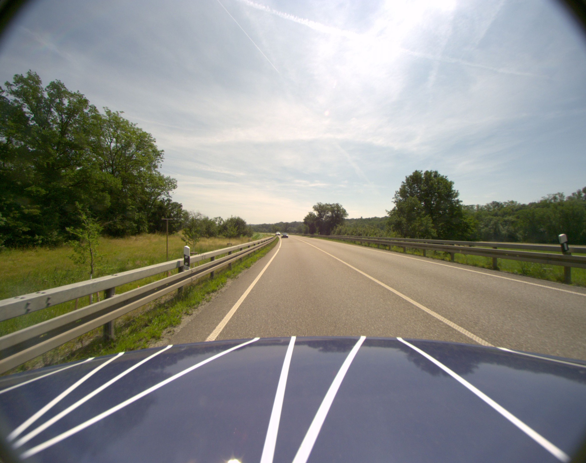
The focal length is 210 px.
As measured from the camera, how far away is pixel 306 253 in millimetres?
15733

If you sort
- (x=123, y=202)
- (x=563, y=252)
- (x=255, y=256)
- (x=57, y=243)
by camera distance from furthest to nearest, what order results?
(x=123, y=202) → (x=57, y=243) → (x=255, y=256) → (x=563, y=252)

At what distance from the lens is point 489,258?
7.51 metres

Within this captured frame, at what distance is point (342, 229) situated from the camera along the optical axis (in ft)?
142

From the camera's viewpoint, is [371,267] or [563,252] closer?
[563,252]

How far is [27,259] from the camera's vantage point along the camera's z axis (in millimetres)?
19019

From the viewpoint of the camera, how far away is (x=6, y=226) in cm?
2010

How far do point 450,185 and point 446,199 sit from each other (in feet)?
12.6

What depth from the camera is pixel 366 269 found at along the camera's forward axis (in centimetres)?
872

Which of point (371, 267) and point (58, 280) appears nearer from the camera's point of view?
point (371, 267)

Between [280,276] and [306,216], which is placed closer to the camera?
[280,276]

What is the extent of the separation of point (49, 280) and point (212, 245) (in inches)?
937

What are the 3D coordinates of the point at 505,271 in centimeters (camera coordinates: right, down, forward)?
(845, 149, 823)

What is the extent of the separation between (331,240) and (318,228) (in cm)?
3180

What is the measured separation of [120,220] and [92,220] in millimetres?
6460

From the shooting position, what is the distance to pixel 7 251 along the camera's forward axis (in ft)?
65.3

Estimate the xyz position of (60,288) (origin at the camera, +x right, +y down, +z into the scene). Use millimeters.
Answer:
(-15652, 3641, 13760)

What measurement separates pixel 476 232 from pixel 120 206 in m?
69.8

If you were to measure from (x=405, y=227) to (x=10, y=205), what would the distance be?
50.2m

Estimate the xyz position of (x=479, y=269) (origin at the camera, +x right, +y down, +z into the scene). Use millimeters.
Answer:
(7302, 1395, 8123)

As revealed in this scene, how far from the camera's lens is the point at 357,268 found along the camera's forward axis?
893cm

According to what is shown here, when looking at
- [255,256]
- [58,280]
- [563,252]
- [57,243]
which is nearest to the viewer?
[563,252]

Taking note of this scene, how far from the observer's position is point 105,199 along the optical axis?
29908 millimetres
